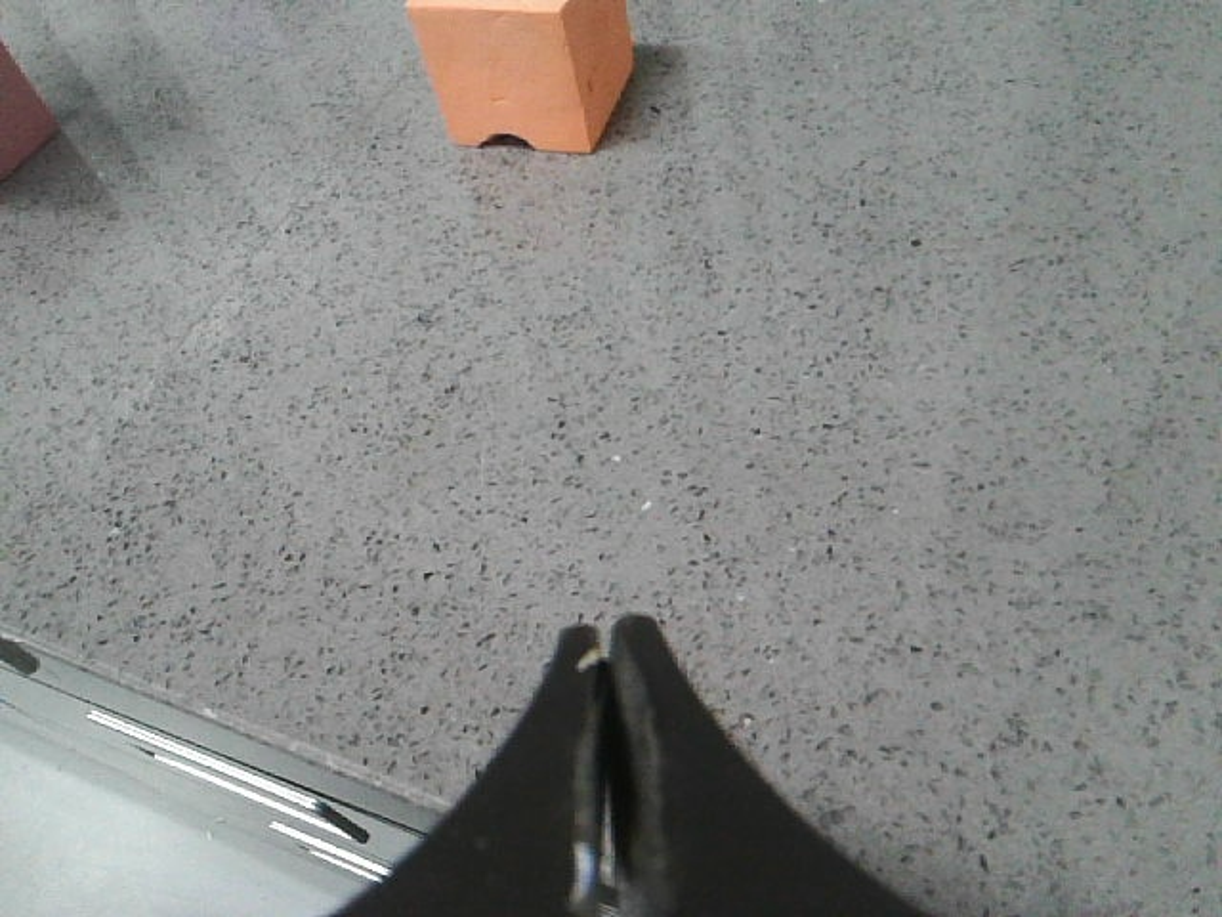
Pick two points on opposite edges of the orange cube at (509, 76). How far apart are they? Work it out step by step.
Actual size ≈ 8.0 cm
Edge pixels: (430, 76), (627, 76)
Apparent size = 627 − 430 = 197 px
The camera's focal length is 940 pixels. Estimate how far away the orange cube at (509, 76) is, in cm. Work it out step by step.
Depth = focal length × actual size / apparent size = 940 × 8.0 / 197 = 38.2 cm
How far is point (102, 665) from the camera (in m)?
0.266
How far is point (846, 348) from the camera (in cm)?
29.3
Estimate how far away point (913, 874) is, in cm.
20.3
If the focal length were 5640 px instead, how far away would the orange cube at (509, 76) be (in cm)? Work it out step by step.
Depth = focal length × actual size / apparent size = 5640 × 8.0 / 197 = 229.0 cm
